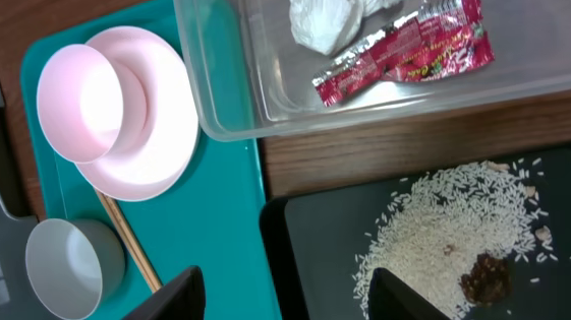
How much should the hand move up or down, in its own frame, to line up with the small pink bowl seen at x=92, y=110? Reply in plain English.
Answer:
For the arm to point straight at the small pink bowl seen at x=92, y=110, its up/down shift in the tool frame is 1.2 inches down.
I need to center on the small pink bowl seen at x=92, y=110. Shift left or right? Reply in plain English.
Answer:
To center on the small pink bowl, the arm must translate left.
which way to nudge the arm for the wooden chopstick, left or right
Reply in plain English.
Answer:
To bring the tool in line with the wooden chopstick, nudge it left.
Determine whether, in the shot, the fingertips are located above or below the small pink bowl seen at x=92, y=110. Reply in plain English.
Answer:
In the shot, the fingertips are below the small pink bowl seen at x=92, y=110.
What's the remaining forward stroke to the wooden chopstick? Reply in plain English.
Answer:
Counting only the direction the gripper points, the wooden chopstick is ahead of the jaw tips by 10.5 inches.
